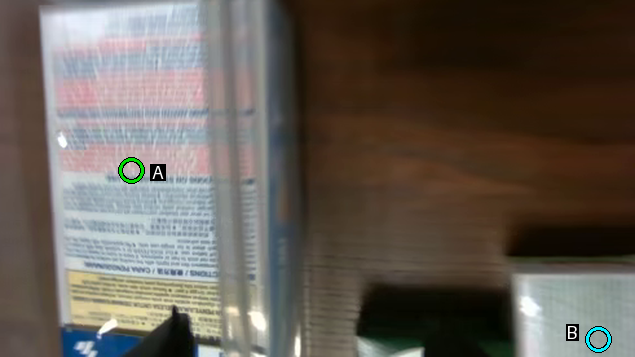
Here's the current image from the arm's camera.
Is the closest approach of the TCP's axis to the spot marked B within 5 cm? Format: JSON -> {"result": false}
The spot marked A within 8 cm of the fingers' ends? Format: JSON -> {"result": false}
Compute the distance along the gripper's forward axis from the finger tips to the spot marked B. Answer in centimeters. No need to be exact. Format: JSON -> {"result_cm": 4}
